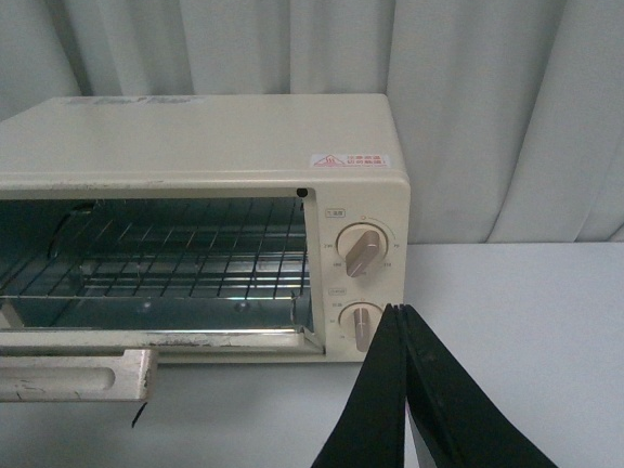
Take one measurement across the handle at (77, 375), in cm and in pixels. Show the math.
Physical size ≈ 2.1 cm
Endpoints: (77, 357), (78, 400)
Size in the image = √((78 - 77)² + (400 - 357)²) = 43 px
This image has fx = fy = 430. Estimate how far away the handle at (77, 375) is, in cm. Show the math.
Depth = focal length · physical size / size in the image = 430 · 2.1 / 43 = 21.0 cm
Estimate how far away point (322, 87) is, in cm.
44.6
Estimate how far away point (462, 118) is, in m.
0.466
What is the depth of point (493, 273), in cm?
52.0
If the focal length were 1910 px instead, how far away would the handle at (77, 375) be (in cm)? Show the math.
Depth = focal length · physical size / size in the image = 1910 · 2.1 / 43 = 93.3 cm
